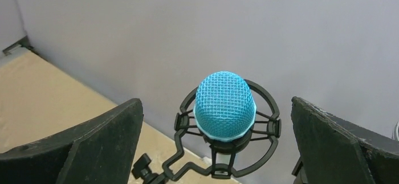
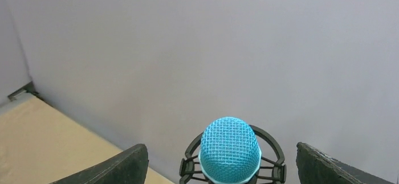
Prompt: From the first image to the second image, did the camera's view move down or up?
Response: up

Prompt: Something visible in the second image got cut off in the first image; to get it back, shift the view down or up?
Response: up

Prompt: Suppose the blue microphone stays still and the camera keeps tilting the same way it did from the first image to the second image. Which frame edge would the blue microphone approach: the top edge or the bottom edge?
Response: the bottom edge

